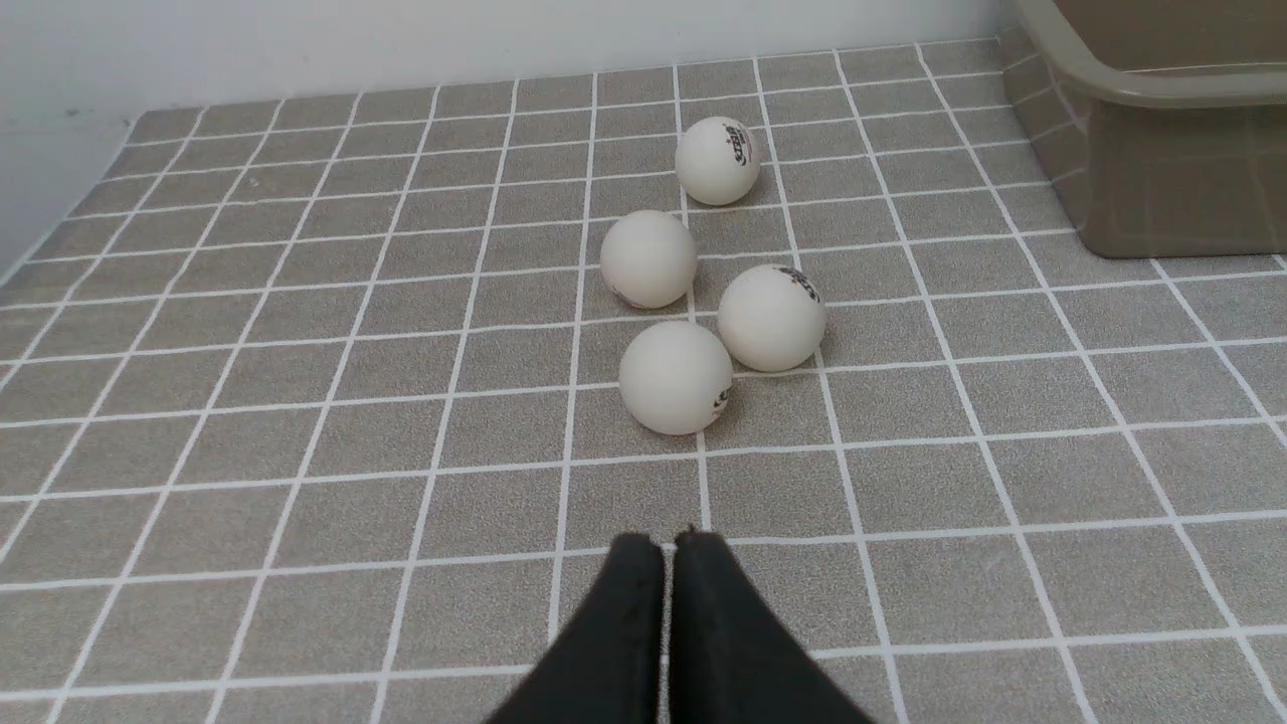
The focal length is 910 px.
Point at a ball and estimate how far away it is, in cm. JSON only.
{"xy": [677, 365], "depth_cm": 29.9}
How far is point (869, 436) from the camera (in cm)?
31.4
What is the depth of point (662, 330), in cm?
30.9
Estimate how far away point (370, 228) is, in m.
0.433
